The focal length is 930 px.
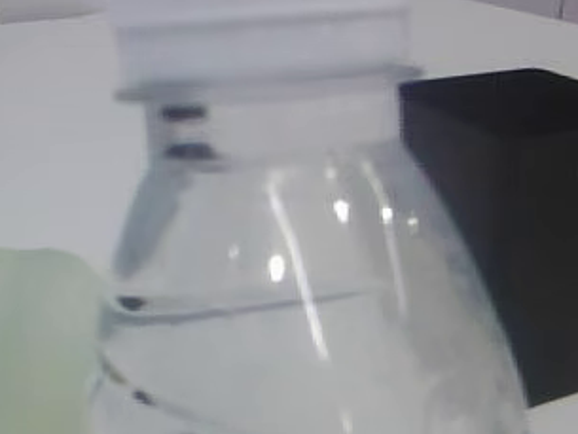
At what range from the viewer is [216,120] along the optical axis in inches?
3.71

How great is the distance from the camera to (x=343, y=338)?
0.295ft

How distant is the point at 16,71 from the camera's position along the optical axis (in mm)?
629

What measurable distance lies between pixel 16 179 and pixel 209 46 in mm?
382

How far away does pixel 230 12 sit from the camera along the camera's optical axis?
0.09 meters

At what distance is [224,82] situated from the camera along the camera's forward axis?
3.65 inches

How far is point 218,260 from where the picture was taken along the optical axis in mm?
94

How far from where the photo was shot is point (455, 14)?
81.9cm

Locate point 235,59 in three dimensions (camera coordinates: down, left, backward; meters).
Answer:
(-0.015, 0.005, -0.092)

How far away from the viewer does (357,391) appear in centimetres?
8.8

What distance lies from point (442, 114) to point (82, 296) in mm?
130

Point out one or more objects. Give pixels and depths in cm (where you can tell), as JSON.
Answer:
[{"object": "pen holder", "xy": [558, 222], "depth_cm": 30.4}, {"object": "water bottle", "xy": [292, 415]}]

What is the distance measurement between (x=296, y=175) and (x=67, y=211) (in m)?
0.34

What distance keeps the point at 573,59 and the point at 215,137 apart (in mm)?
623

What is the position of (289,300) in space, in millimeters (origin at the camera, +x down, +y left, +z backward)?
(8, 0, -91)
